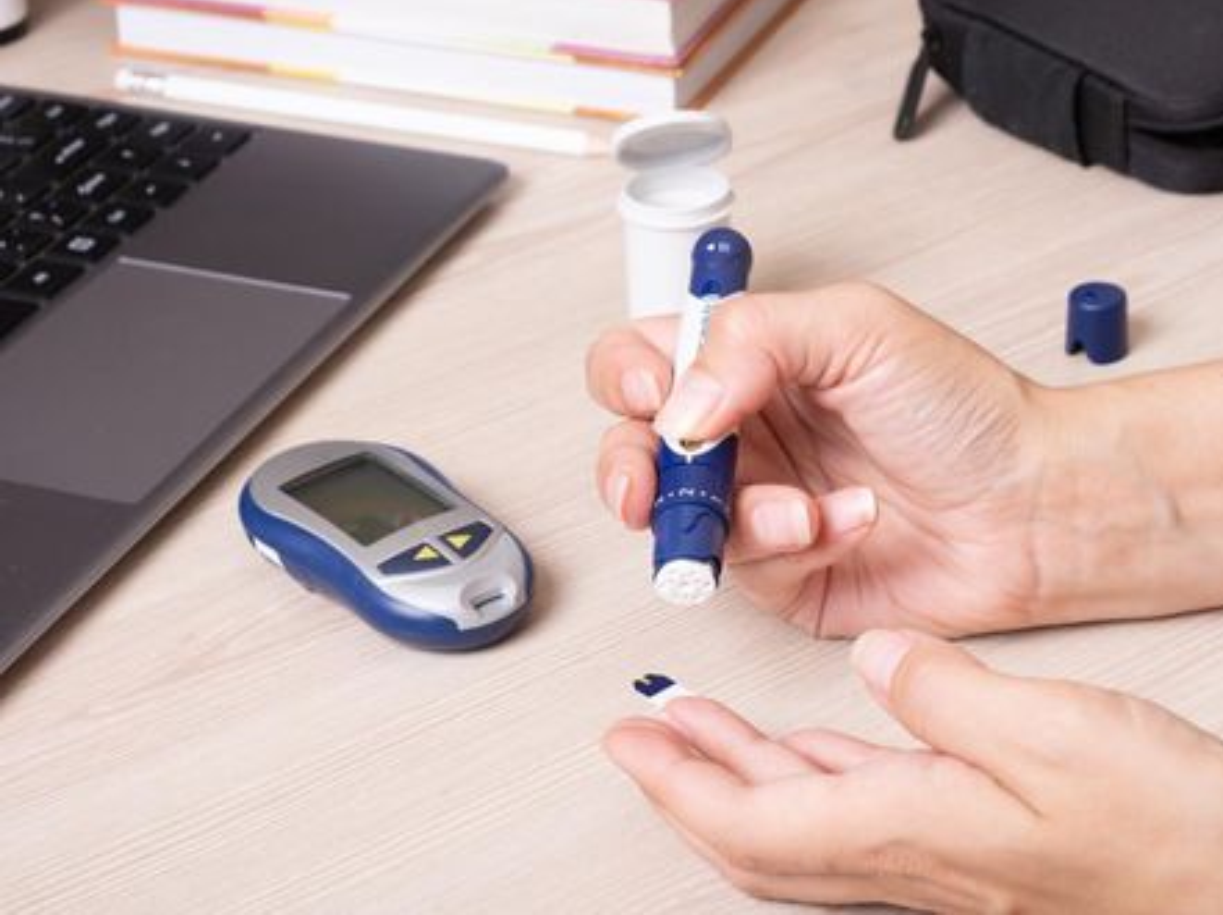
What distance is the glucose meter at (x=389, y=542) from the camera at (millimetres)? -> It's 859 mm away.
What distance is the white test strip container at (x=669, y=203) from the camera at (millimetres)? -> It's 983 mm away.
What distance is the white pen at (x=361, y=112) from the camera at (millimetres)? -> It's 1095 mm away.
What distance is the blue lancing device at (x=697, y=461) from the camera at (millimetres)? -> It's 852 mm away.
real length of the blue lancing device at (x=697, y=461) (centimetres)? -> I'd say 9.3 cm.
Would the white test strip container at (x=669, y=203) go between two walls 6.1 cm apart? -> Yes.
